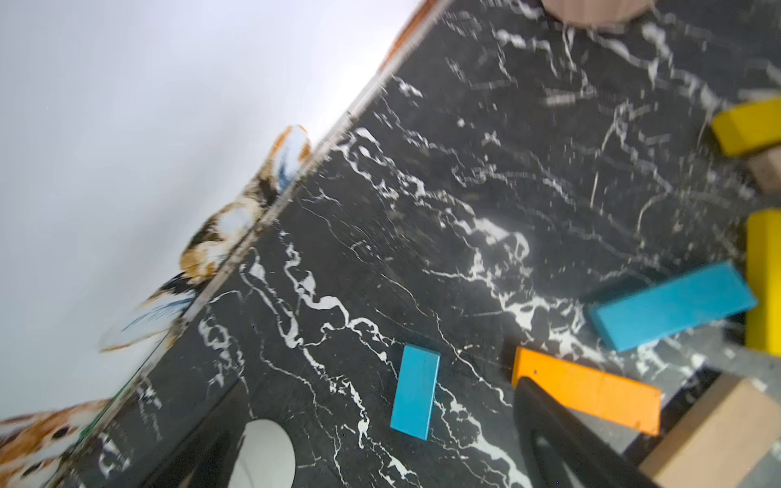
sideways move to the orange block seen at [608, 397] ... right: 6.2 in
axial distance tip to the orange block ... 2.4 in
